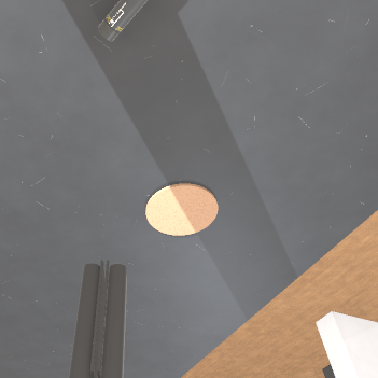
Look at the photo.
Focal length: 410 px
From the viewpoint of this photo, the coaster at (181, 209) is 21 in away.
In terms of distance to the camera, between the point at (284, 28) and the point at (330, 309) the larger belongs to the point at (330, 309).
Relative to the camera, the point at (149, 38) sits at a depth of 15 in.
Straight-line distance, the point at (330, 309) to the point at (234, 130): 85 in.
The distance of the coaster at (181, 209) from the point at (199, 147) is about 4 in.
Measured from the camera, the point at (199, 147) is 19 in away.
